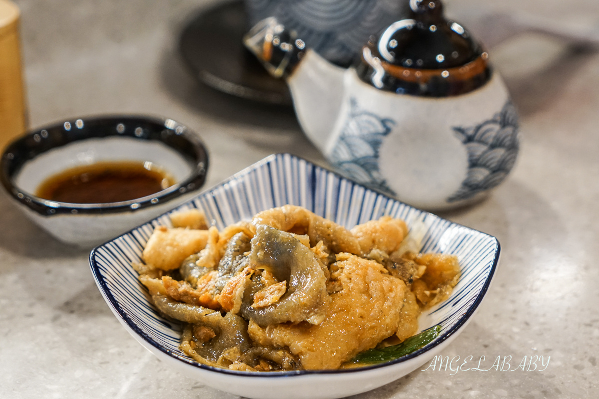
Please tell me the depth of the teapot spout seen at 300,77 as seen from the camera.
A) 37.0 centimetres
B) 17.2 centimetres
A

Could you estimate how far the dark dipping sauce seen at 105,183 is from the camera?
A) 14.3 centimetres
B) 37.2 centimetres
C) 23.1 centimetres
B

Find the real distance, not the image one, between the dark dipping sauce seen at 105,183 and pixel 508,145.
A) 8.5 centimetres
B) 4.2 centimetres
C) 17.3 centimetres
C

